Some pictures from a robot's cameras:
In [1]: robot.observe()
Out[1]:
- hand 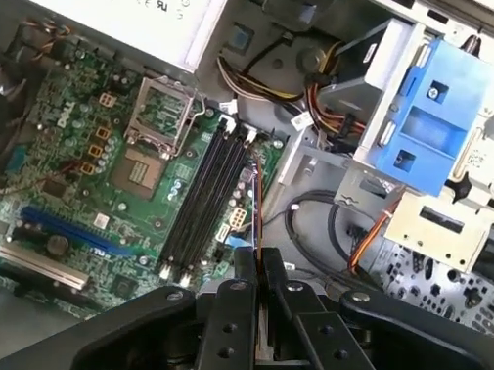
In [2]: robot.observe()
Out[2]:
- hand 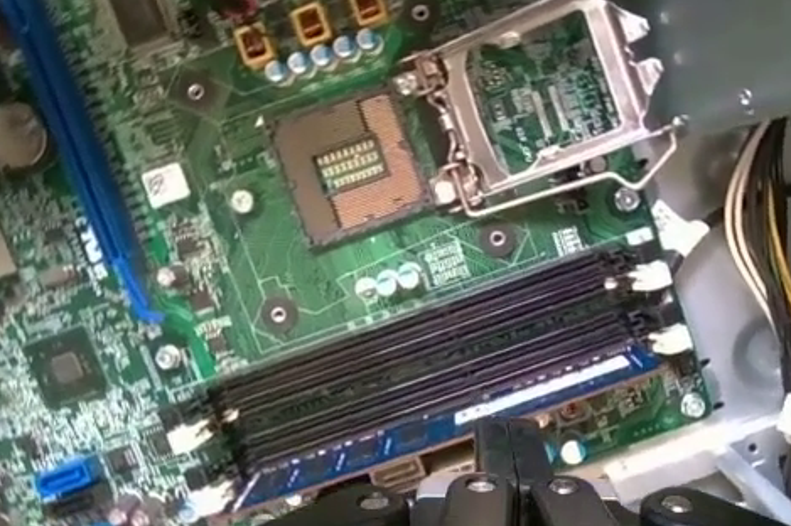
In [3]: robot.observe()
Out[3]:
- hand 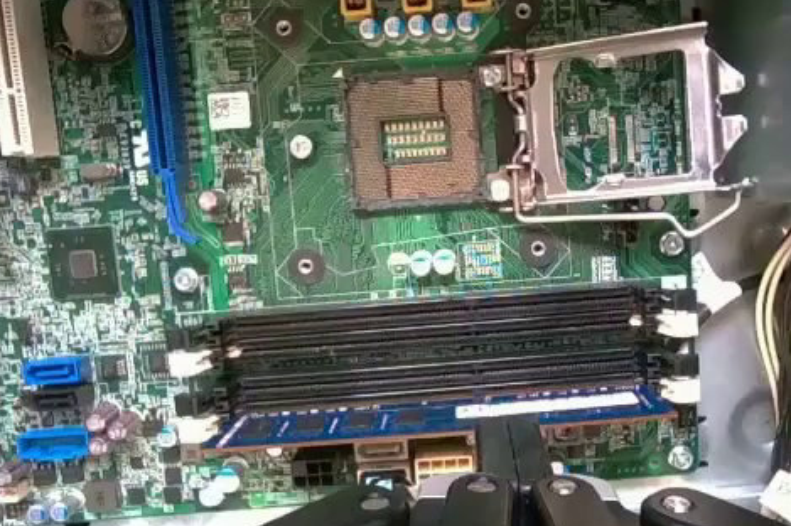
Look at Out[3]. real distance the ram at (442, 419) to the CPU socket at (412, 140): 8.6 centimeters
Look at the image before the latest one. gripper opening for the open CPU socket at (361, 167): 3.8 centimeters
